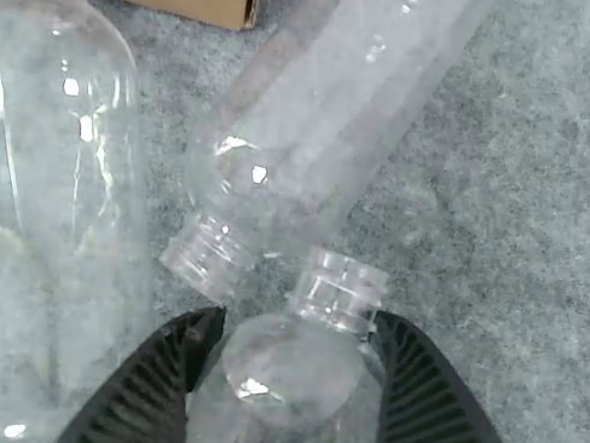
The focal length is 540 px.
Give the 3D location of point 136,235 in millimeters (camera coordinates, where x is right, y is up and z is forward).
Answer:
(-42, -4, 148)

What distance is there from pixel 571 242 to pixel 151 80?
134mm

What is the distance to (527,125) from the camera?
6.76 inches

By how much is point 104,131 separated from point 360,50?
72 mm

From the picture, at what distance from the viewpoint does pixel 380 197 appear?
0.160 metres

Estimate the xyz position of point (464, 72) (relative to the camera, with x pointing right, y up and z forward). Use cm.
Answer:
(5.4, 4.7, 17.2)

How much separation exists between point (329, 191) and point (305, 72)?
0.033 metres

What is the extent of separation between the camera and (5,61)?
0.142 m

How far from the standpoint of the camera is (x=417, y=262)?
0.517 feet

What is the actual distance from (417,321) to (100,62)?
0.367ft

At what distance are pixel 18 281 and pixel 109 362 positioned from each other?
0.101 ft

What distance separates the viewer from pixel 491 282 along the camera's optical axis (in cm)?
16.0

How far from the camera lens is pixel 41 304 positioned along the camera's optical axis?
141 mm

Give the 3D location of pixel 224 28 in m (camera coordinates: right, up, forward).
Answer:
(-0.021, 0.056, 0.163)

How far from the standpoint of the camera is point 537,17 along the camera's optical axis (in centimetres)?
18.0

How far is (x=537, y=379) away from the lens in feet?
0.512

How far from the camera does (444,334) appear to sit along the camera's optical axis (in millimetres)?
155

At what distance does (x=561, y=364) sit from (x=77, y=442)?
134 millimetres
